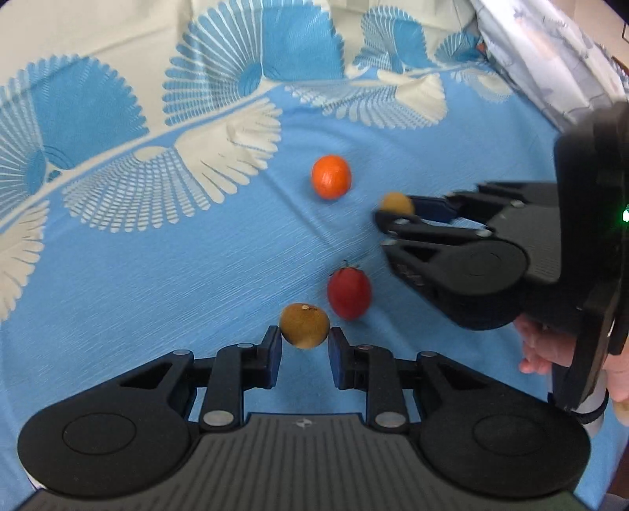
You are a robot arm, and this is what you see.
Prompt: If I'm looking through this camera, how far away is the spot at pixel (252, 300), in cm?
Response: Maybe 19.3 cm.

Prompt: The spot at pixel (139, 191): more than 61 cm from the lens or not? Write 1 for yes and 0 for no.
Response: 0

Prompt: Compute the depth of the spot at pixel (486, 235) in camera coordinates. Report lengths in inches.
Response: About 4.7 in from the camera.

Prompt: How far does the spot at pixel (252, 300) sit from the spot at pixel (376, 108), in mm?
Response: 289 mm or so.

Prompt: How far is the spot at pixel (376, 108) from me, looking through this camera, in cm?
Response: 32.8 cm.

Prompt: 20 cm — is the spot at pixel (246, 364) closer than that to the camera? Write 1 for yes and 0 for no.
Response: 1

